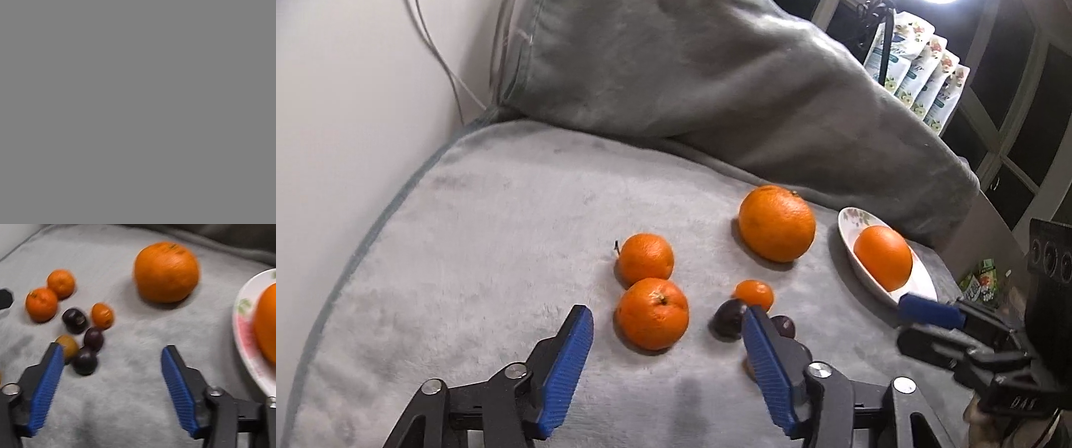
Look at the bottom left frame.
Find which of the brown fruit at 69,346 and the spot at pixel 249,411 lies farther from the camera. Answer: the brown fruit at 69,346
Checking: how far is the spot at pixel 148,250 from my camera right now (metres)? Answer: approximately 0.212m
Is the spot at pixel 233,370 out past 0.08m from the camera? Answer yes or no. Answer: yes
